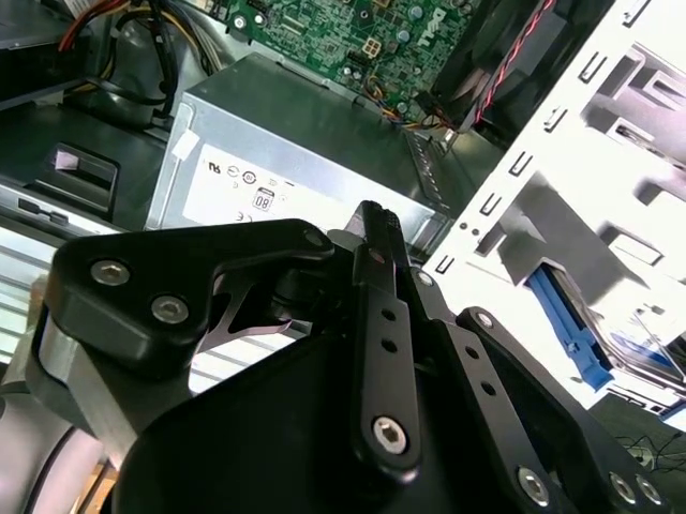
### From the camera, how far is the surface at [405, 58]?
Roughly 0.302 meters.

### From the camera, how far is the surface at [617, 302]?
Roughly 0.257 meters.

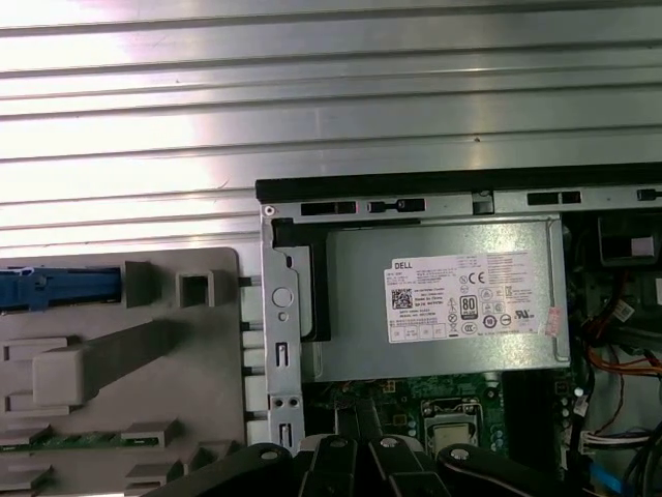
### From the camera, how far is the surface at [211, 156]?
Roughly 0.368 meters.

### From the camera, how far is the surface at [576, 451]?
Roughly 0.320 meters.

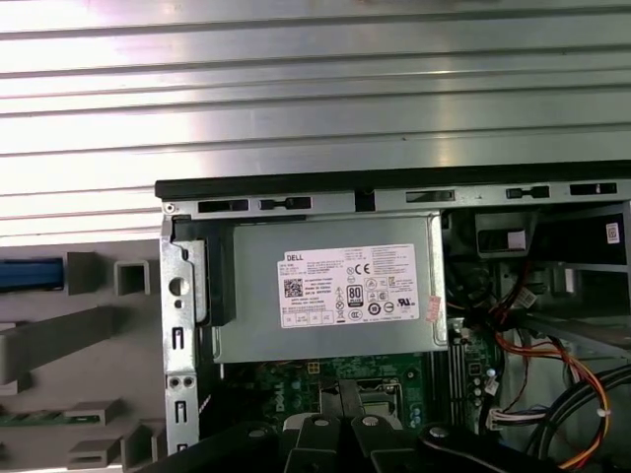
### From the camera, how far is the surface at [226, 350]?
Roughly 0.215 meters.

### From the camera, how far is the surface at [527, 358]?
Roughly 0.345 meters.

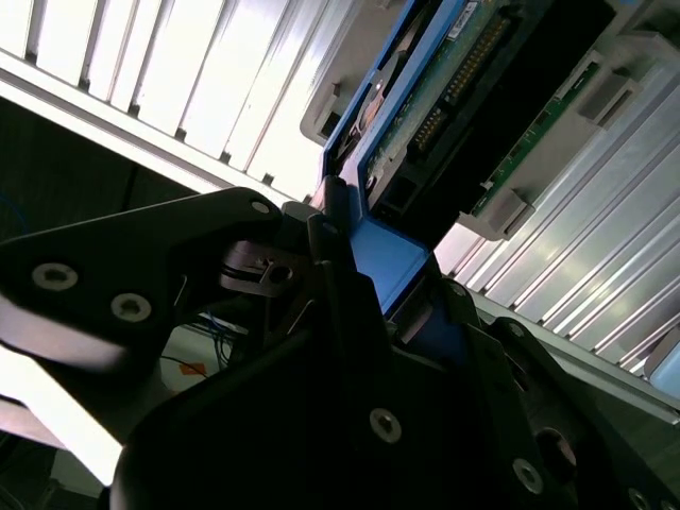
### From the camera, how far is the surface at [135, 183]?
Roughly 1.199 meters.

### From the camera, how far is the surface at [570, 171]?
Roughly 0.356 meters.

